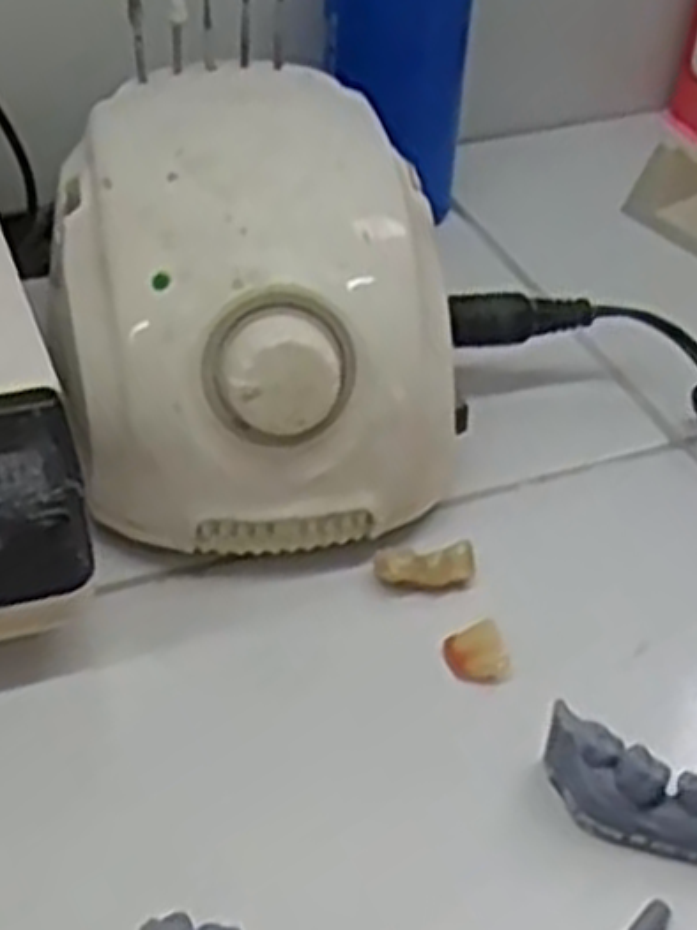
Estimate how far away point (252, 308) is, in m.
0.35
